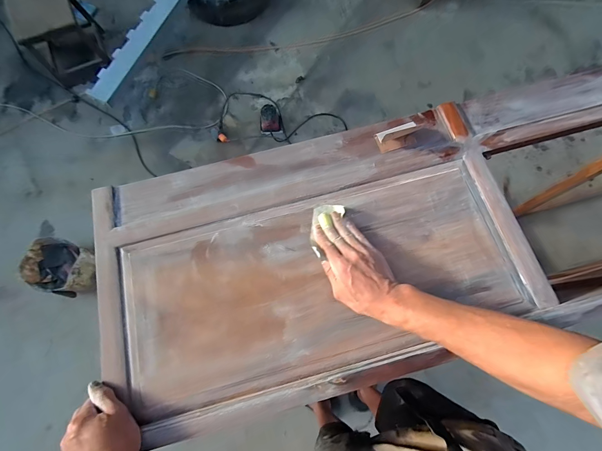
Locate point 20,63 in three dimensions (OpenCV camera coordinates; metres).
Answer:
(-1.449, -0.839, 1.539)

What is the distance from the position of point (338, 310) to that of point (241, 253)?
0.177 metres

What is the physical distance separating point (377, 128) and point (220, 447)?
1.230 meters

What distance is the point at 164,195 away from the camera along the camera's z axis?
0.518 m

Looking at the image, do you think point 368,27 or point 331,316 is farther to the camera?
point 368,27

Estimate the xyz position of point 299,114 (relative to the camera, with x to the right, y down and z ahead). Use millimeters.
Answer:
(-9, -565, 1512)

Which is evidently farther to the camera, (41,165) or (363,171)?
(41,165)

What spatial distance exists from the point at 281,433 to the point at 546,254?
1.375 metres

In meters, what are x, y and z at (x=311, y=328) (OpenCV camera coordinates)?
(0.015, 0.156, 0.451)

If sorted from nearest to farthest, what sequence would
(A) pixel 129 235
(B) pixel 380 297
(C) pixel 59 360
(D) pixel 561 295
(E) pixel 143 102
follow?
(B) pixel 380 297 → (A) pixel 129 235 → (D) pixel 561 295 → (C) pixel 59 360 → (E) pixel 143 102

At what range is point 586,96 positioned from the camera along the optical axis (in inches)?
21.97

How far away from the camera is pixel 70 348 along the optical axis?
1.371 meters

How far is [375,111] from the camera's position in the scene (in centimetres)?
152.7

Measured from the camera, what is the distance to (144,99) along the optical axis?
60.38 inches

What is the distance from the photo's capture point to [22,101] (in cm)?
149.2

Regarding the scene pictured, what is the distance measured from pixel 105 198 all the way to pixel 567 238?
5.789ft

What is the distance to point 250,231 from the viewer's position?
495mm

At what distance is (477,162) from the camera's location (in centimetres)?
52.0

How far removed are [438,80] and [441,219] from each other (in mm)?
1371

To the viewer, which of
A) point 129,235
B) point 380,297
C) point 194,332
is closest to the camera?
point 380,297

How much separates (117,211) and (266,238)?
0.865ft

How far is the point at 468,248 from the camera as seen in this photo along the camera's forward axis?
475 mm

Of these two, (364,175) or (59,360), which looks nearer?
(364,175)
